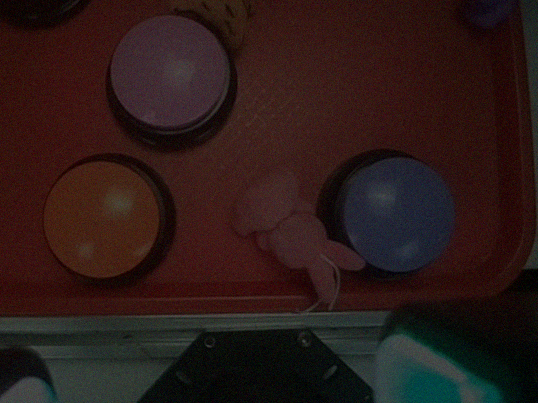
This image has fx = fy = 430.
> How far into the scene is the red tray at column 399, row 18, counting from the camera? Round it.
Looks like 0.30 metres.
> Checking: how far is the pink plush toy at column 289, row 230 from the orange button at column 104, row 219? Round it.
Best guess: 0.11 metres.
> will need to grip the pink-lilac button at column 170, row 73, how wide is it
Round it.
Probably around 0.07 metres.
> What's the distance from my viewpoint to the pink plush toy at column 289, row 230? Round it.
The depth is 0.27 metres.
